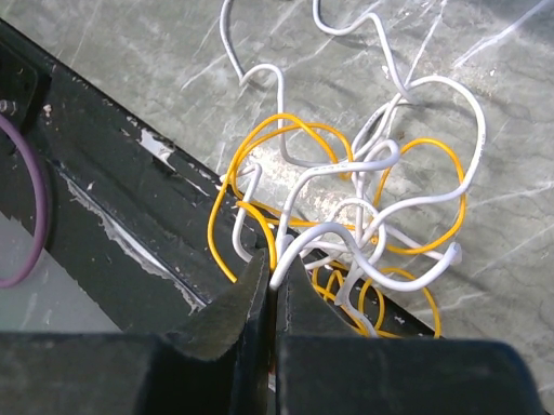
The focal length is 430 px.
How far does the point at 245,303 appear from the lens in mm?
95

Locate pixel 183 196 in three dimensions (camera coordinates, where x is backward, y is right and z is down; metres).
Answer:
(-0.254, -0.055, -0.007)

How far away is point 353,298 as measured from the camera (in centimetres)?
20.1

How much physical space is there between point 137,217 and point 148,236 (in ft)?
0.049

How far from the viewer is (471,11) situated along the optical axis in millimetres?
178

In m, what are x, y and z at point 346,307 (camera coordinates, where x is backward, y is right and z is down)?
(-0.188, 0.031, 0.045)

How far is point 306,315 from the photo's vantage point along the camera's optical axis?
8.8 cm

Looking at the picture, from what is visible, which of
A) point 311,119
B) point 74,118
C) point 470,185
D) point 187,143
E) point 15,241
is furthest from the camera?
point 15,241

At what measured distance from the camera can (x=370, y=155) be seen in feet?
0.640

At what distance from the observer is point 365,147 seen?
0.199 metres

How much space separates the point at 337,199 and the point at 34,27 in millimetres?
282

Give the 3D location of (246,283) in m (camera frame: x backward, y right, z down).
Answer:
(-0.109, -0.008, 0.019)

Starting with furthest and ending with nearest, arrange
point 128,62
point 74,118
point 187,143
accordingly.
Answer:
point 74,118, point 128,62, point 187,143

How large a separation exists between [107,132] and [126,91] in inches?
1.19

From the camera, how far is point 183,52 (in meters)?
0.256

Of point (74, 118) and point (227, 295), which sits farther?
point (74, 118)

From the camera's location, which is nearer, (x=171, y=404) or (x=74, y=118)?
(x=171, y=404)

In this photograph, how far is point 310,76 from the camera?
0.215 meters

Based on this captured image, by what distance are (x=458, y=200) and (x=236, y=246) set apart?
11.2 centimetres

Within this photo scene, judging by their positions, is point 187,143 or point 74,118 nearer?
point 187,143

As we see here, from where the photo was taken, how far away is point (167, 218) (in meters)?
0.259

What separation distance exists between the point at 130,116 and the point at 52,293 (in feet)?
0.463

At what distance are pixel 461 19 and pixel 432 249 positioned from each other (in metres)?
0.100
